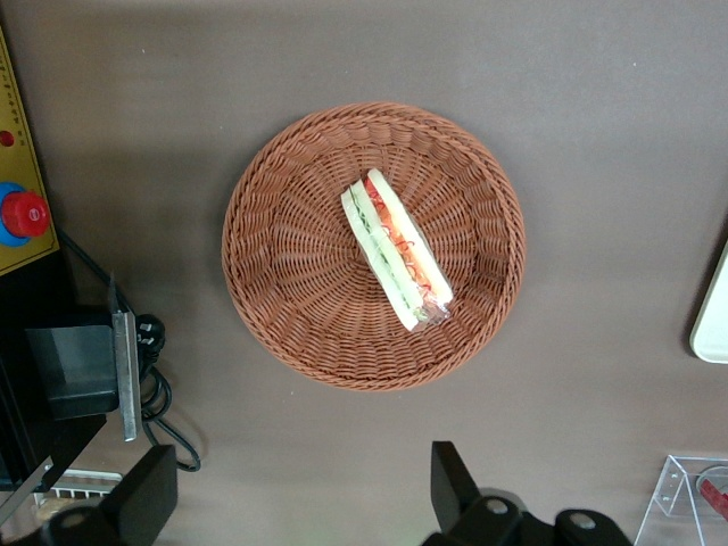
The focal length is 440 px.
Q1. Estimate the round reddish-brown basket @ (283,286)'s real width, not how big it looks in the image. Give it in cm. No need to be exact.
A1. It measures about 29 cm.

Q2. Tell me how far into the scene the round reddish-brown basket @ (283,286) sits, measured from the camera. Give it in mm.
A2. It's about 482 mm away.

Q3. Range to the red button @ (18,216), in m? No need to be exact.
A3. Its depth is about 0.39 m.

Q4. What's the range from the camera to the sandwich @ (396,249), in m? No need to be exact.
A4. Looks like 0.38 m.

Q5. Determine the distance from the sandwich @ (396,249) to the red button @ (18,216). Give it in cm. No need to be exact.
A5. My estimate is 33 cm.

